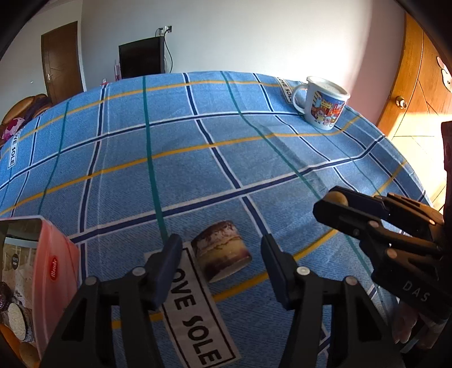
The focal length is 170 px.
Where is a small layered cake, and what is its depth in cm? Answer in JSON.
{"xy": [222, 255], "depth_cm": 9.4}
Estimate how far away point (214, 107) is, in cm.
26.9
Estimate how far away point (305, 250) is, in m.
0.129
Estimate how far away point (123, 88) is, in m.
0.226
